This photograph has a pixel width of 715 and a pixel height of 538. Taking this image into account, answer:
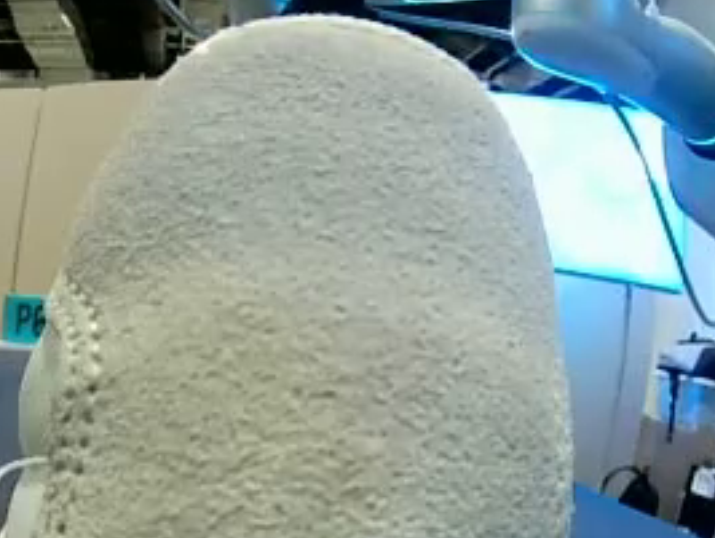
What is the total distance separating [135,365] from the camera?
0.056 m

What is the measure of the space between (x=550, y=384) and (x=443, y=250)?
0.86 inches

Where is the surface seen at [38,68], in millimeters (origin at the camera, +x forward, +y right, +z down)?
(5143, -3185, -2355)

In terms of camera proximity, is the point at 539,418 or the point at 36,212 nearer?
the point at 539,418

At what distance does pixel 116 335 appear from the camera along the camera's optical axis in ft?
0.190

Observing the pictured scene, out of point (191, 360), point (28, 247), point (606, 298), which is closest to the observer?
point (191, 360)

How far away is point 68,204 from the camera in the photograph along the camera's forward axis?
7.226 feet

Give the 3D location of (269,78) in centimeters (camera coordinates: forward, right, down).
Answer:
(7.0, -1.0, -2.5)

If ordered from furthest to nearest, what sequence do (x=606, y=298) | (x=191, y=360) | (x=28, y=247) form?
(x=606, y=298) → (x=28, y=247) → (x=191, y=360)

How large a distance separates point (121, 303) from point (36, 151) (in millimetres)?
2588

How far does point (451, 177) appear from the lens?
0.072 m

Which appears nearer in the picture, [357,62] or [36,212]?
[357,62]

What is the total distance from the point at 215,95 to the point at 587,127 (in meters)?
2.075

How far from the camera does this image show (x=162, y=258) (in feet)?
0.199

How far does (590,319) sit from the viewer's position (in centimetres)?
248.3

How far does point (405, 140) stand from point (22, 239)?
8.252 feet

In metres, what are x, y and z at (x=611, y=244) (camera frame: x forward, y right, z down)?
(1.825, 0.880, -0.124)

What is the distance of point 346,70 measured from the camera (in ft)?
0.237

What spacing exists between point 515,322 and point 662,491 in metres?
2.998

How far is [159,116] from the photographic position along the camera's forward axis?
68mm

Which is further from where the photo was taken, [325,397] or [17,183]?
[17,183]

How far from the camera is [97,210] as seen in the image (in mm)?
64

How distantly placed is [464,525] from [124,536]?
0.123 ft
